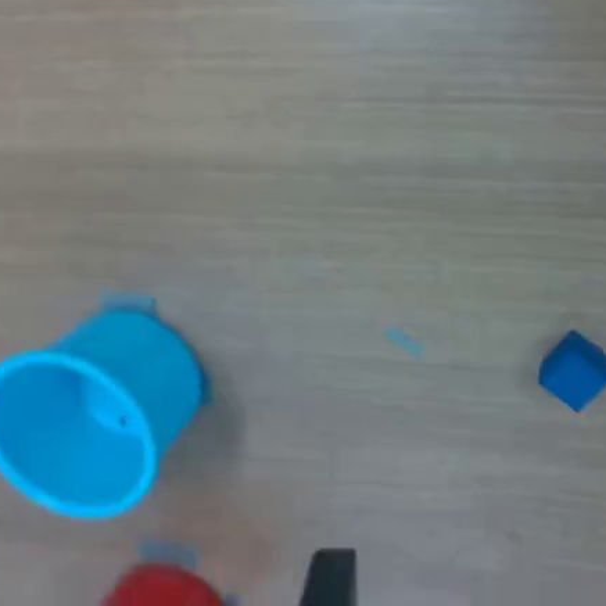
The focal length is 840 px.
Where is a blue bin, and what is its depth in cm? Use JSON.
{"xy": [79, 412], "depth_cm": 50.6}
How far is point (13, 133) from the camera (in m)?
0.46
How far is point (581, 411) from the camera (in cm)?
45.5
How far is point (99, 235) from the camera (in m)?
0.47
